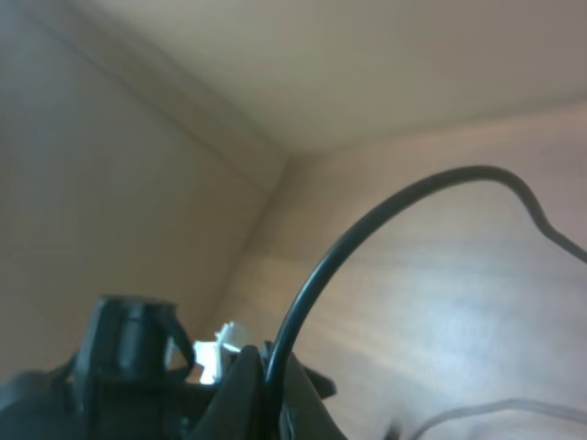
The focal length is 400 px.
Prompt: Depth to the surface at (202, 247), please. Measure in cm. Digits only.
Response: 89.1

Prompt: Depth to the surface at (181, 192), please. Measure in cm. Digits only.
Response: 86.6

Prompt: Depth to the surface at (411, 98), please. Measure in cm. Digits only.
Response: 64.3

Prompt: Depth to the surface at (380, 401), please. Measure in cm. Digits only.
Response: 48.8

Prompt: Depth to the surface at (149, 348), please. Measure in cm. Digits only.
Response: 31.2

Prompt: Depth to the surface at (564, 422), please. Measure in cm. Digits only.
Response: 35.5

